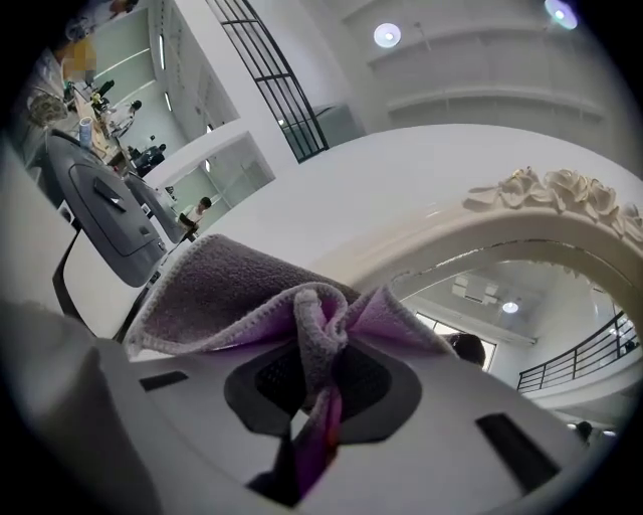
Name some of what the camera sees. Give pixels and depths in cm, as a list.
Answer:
- cloth (241, 293): 8.9 cm

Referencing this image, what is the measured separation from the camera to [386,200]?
168 mm

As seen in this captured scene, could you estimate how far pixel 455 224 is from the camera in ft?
0.32

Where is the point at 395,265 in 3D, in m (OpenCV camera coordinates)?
(0.051, 0.006, 0.105)

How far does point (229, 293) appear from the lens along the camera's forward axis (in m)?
0.09

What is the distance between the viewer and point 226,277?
0.278 feet

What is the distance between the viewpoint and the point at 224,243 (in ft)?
0.28

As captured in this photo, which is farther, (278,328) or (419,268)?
(419,268)

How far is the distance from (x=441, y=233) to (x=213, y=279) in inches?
6.37

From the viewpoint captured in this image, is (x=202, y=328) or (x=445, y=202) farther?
(x=445, y=202)

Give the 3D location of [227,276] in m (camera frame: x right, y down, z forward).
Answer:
(-0.061, 0.012, 0.085)

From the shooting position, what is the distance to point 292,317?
8.6cm

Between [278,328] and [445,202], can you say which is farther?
[445,202]

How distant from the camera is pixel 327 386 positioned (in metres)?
0.08

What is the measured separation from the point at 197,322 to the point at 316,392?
92 millimetres

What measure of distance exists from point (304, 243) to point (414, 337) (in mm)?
140

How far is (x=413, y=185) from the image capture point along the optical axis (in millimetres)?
169

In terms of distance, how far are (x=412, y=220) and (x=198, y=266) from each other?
0.541 feet
